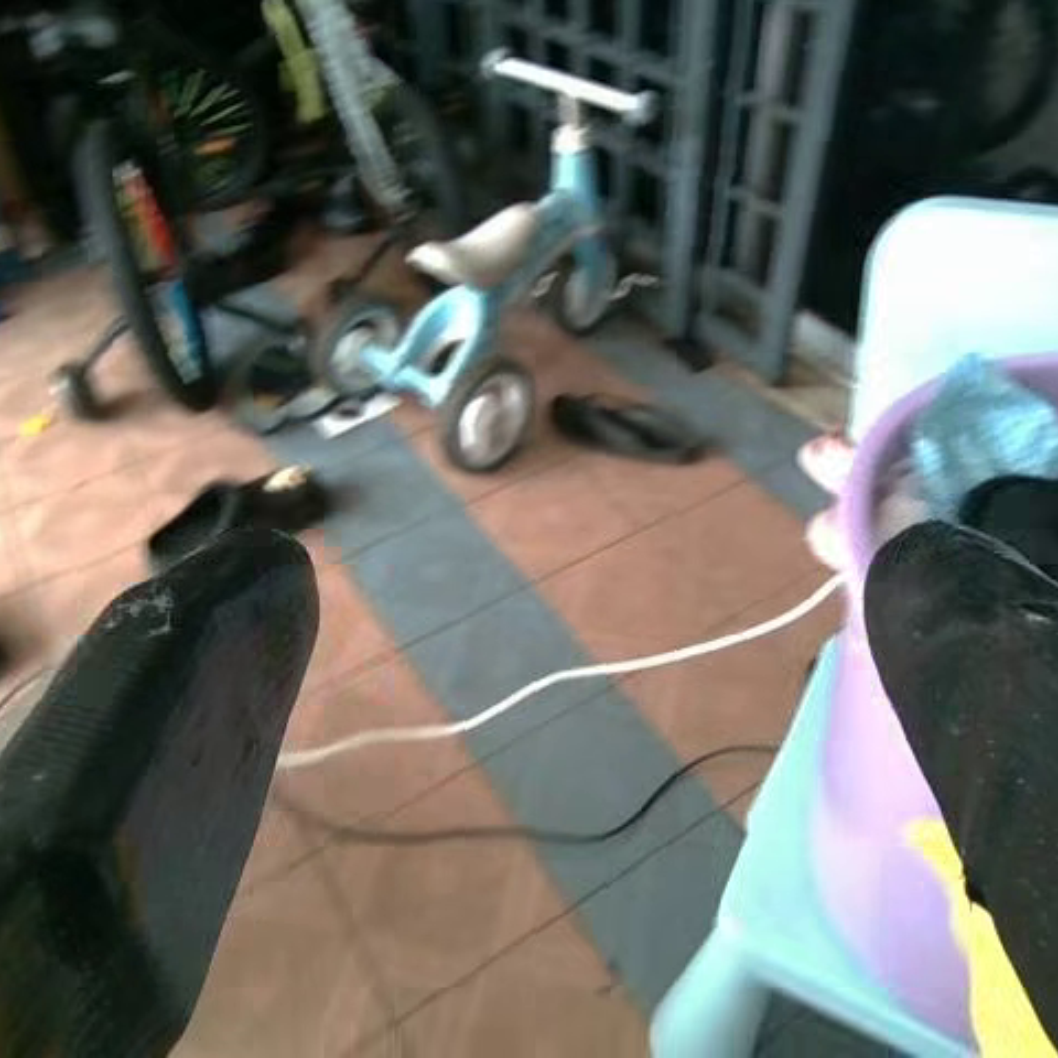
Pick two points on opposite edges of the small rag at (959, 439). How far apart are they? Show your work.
Real size: about 7.6 cm
Edge pixels: (912, 459), (1049, 403)
Size in pixels = sqrt((1049 - 912)^2 + (459 - 403)^2) = 148 px
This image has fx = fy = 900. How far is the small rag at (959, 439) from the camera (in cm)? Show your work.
Distance = focal length * real size / size in pixels = 900 * 7.6 / 148 = 46.2 cm
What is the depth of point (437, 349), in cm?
137.0
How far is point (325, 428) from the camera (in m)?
1.448
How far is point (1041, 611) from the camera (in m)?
0.075
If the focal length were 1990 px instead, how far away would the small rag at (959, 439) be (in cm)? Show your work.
Distance = focal length * real size / size in pixels = 1990 * 7.6 / 148 = 102.2 cm
